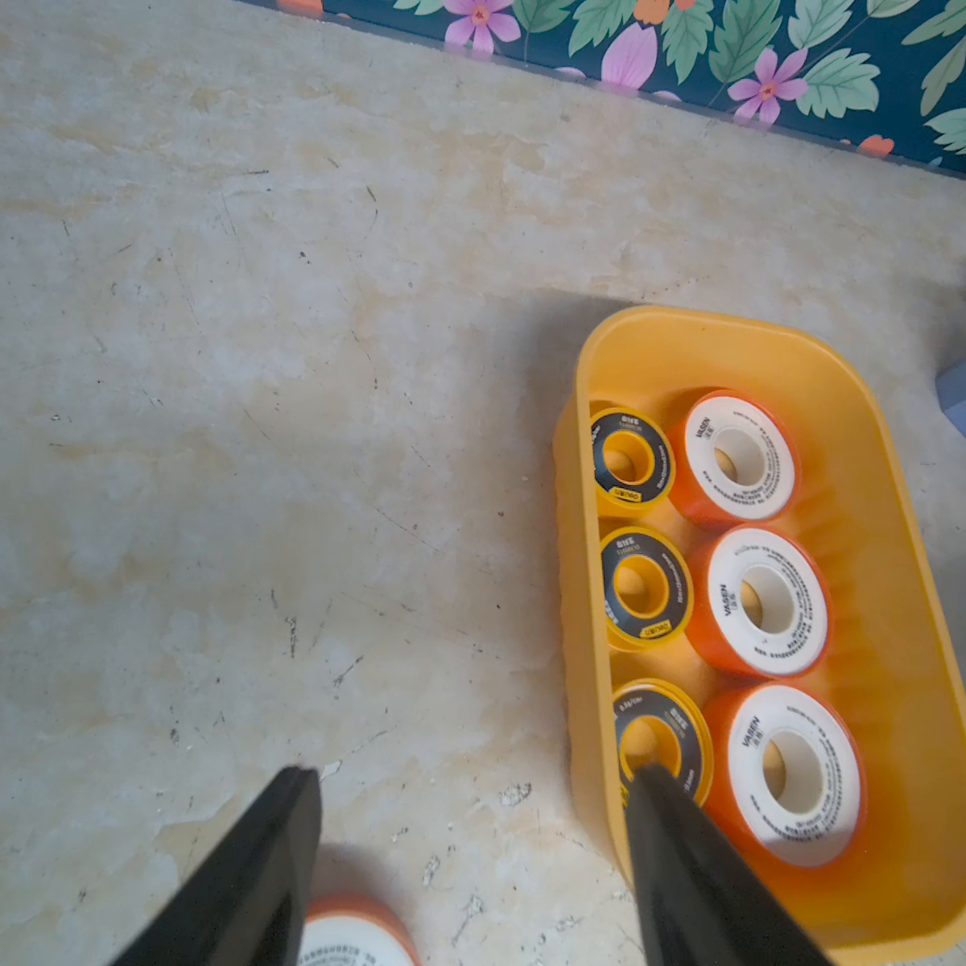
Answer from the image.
Looking at the frame, which way is the orange-rimmed roll at pixel (x=736, y=457) from the white sealing tape roll at pixel (x=778, y=732), up or down?
A. up B. down
A
Should the gripper move to the right or to the left in order to pull away from the white sealing tape roll at pixel (x=778, y=732)?
A. left B. right
A
what side of the orange-rimmed roll at pixel (x=736, y=457) is the gripper on, horizontally speaking, in this image?
A. left B. right
A
